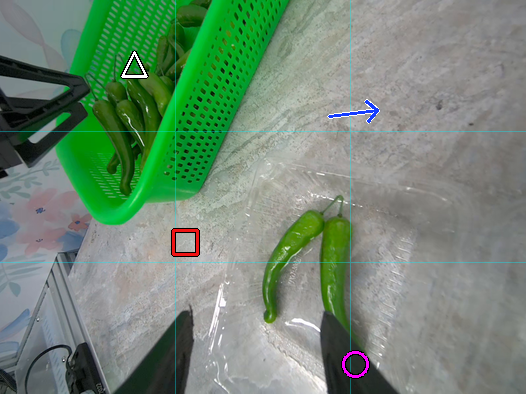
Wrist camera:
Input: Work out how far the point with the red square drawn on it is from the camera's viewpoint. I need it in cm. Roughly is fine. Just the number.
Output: 28
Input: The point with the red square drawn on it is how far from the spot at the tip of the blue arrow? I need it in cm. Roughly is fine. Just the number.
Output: 25
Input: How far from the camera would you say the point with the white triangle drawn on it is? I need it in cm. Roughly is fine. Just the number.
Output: 34
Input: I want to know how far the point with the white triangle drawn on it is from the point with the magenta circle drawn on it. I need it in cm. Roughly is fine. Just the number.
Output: 42
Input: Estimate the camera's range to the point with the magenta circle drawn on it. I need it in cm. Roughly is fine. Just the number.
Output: 6
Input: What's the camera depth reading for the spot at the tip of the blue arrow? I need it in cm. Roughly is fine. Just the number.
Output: 19
